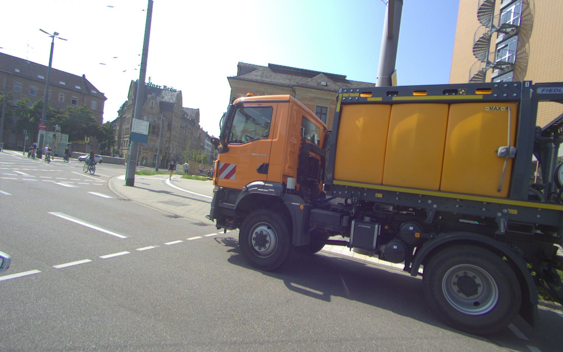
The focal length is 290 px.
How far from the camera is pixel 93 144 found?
74498 mm

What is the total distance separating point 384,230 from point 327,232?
868 mm

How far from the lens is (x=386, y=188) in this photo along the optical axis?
412 cm

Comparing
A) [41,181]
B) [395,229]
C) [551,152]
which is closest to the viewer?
[395,229]

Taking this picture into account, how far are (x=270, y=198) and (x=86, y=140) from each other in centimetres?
7777

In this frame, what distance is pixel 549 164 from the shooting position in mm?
4994

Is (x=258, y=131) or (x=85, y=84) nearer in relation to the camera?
(x=258, y=131)

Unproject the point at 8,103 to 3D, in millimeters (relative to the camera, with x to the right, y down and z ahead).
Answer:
(-54722, -15333, 57614)

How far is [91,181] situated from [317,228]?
655 inches

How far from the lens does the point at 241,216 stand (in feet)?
17.2

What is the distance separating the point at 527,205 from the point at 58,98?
87.8 m

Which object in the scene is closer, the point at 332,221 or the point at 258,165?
the point at 332,221

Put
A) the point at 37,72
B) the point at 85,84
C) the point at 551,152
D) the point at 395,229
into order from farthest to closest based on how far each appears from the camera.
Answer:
the point at 85,84 > the point at 37,72 > the point at 551,152 > the point at 395,229

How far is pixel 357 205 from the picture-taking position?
6.09 m

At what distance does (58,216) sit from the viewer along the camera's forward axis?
7.07 m

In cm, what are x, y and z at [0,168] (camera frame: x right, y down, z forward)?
(-1573, -84, 1612)

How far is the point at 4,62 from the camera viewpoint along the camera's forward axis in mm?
62156

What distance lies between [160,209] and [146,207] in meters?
0.55

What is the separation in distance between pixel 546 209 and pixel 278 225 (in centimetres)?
352

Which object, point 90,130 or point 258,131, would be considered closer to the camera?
point 258,131

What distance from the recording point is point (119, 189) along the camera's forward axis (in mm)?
14918

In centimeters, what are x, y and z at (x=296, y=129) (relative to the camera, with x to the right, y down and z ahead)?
(24, -91, 502)

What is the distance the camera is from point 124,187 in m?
16.2
